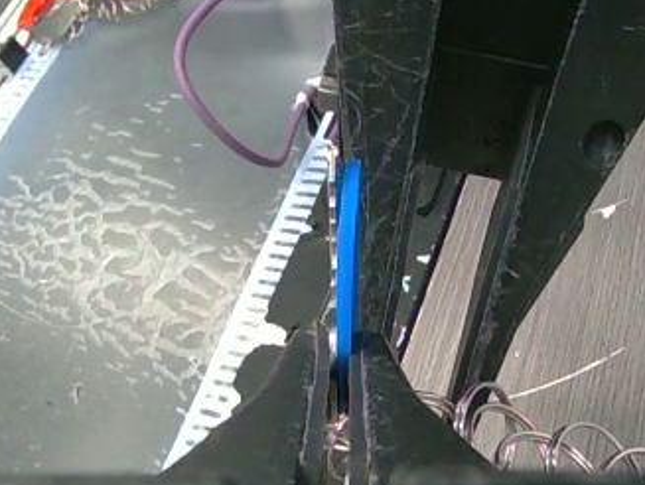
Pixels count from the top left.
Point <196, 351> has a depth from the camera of 21.3 in.
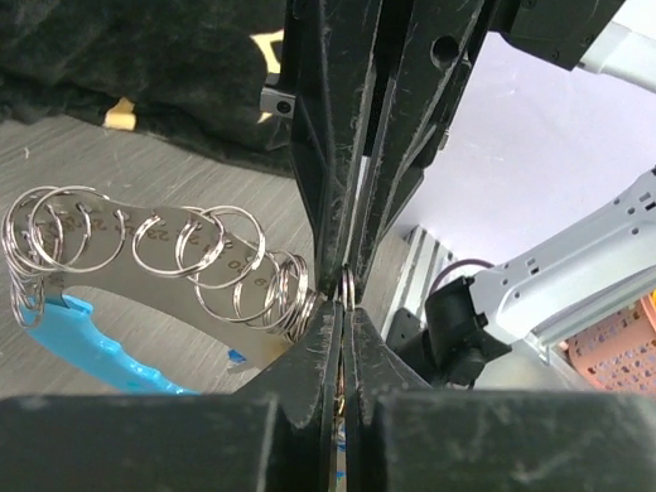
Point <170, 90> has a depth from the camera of 21.1 in.
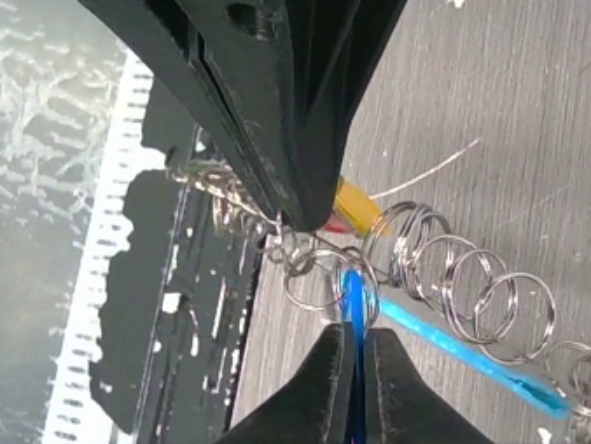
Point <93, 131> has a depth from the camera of 20.1 in.
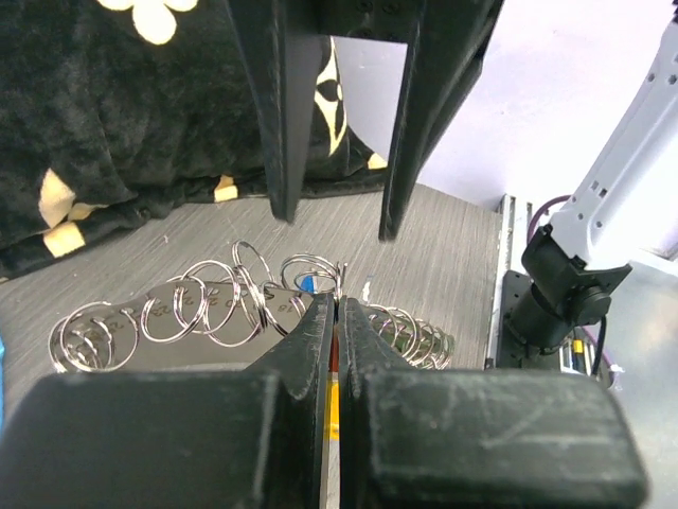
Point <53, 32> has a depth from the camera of 14.3 in.
